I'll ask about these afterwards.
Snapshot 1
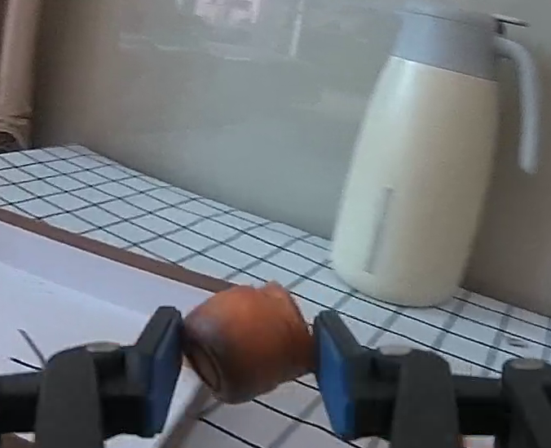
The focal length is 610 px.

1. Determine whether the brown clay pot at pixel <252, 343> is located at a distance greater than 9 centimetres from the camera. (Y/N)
Y
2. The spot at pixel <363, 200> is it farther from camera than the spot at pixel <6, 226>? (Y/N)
Y
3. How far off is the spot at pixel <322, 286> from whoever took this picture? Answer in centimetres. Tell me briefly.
The spot at pixel <322, 286> sits 57.4 centimetres from the camera.
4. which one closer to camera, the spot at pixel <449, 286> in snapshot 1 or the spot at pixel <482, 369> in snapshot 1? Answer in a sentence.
Comparing how far the spot at pixel <449, 286> in snapshot 1 and the spot at pixel <482, 369> in snapshot 1 are from the camera, the nearer is the spot at pixel <482, 369> in snapshot 1.
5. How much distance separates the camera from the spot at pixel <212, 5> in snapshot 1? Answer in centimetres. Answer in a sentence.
The camera sees the spot at pixel <212, 5> in snapshot 1 at a depth of 72.8 centimetres.
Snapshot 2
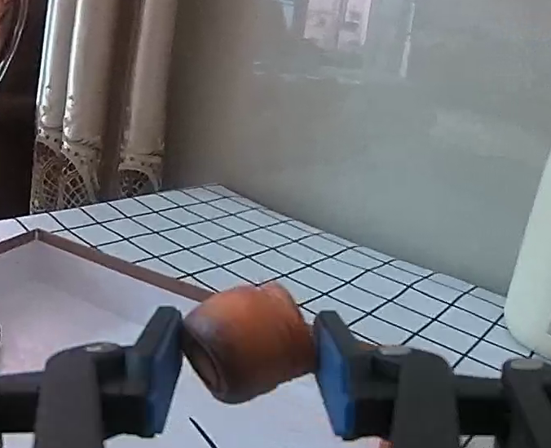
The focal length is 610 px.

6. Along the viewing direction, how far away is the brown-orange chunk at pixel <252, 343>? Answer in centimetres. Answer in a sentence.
The distance between the lens and the brown-orange chunk at pixel <252, 343> is 13.1 centimetres.
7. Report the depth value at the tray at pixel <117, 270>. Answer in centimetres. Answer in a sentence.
Judging by eye, the tray at pixel <117, 270> is 44.5 centimetres from the camera.
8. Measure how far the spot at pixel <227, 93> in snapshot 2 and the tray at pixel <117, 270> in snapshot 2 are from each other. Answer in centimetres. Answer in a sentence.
Measured point to point, the spot at pixel <227, 93> in snapshot 2 and the tray at pixel <117, 270> in snapshot 2 are 44.0 centimetres apart.
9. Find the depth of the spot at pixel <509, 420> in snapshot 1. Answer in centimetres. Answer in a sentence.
The image puts the spot at pixel <509, 420> in snapshot 1 at a depth of 8.6 centimetres.
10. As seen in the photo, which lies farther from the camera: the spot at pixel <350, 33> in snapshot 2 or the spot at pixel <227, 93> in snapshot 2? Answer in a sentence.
When the spot at pixel <350, 33> in snapshot 2 and the spot at pixel <227, 93> in snapshot 2 are compared by camera distance, the farther is the spot at pixel <227, 93> in snapshot 2.
